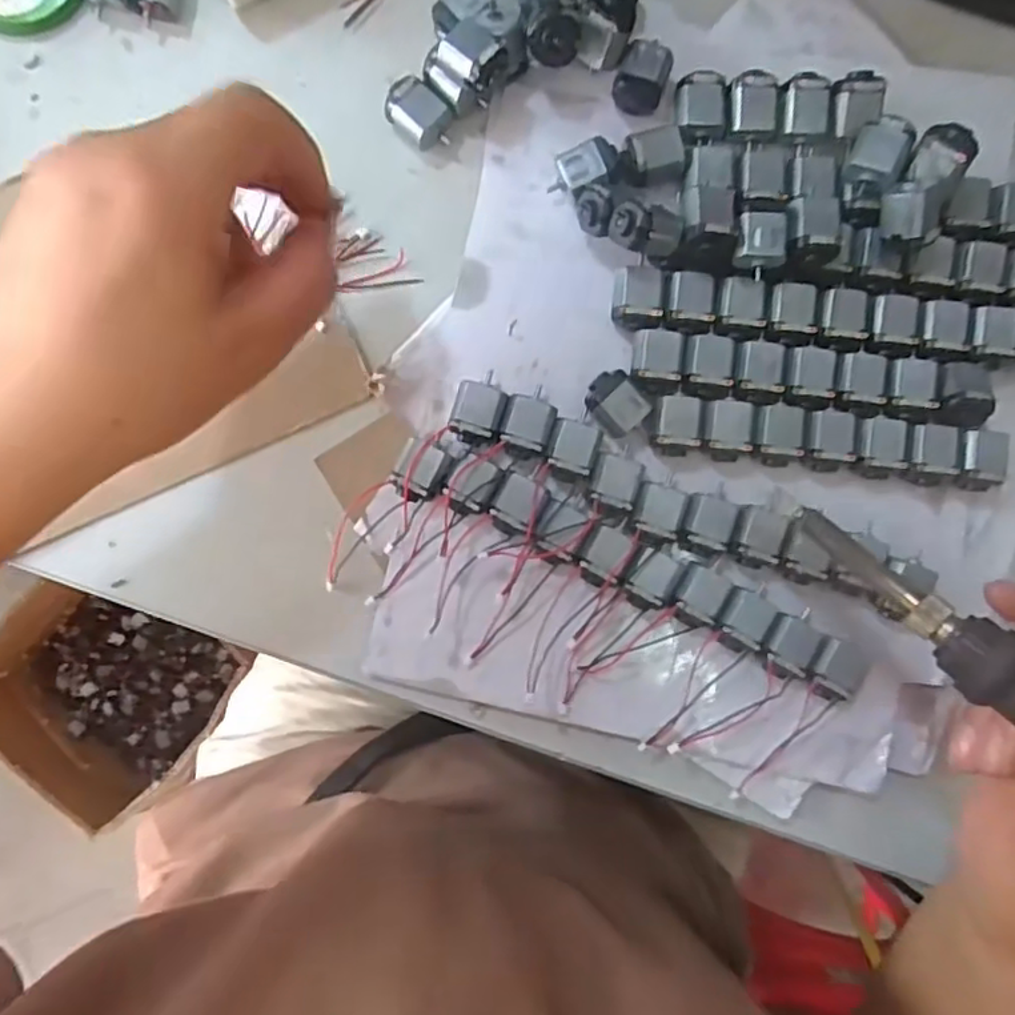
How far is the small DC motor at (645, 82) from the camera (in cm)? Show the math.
Edges: (656, 40), (627, 114)
Actual size ≈ 3.1 cm
Size in pixels = √((656 − 627)² + (114 − 40)²) = 79 px
Focal length ≈ 760 px
Distance = focal length × actual size ÷ size in pixels = 760 × 3.1 ÷ 79 = 29.8 cm
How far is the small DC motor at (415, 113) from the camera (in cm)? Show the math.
Edges: (389, 87), (442, 136)
Actual size ≈ 2.8 cm
Size in pixels = √((442 − 389)² + (136 − 87)²) = 72 px
Distance = focal length × actual size ÷ size in pixels = 760 × 2.8 ÷ 72 = 29.6 cm
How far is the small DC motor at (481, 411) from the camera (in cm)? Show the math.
Edges: (486, 381), (469, 442)
Actual size ≈ 2.5 cm
Size in pixels = √((486 − 469)² + (442 − 381)²) = 63 px
Distance = focal length × actual size ÷ size in pixels = 760 × 2.5 ÷ 63 = 30.2 cm
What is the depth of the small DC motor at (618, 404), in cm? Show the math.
Edges: (594, 378), (639, 427)
Actual size ≈ 2.5 cm
Size in pixels = √((639 − 594)² + (427 − 378)²) = 67 px
Distance = focal length × actual size ÷ size in pixels = 760 × 2.5 ÷ 67 = 28.4 cm
